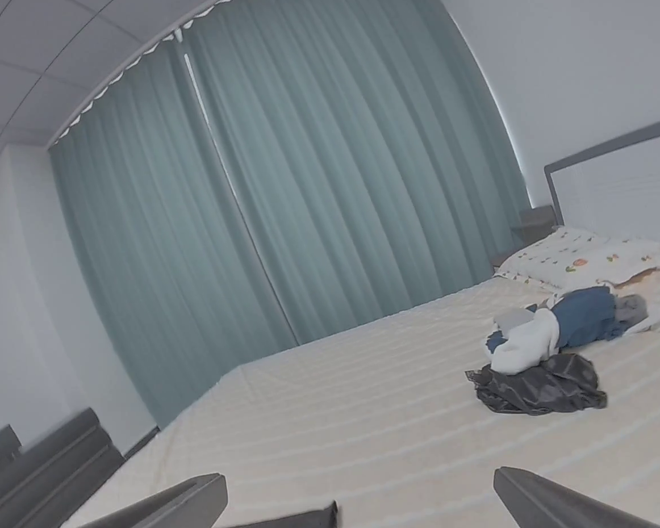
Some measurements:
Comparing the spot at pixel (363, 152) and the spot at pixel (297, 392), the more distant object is the spot at pixel (363, 152).
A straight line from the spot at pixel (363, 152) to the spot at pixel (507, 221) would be 0.96 metres long.
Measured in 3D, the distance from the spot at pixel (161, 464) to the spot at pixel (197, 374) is 1.46 metres.
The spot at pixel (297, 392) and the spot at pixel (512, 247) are 1.56 metres apart.
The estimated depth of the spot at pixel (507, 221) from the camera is 1.65 metres.
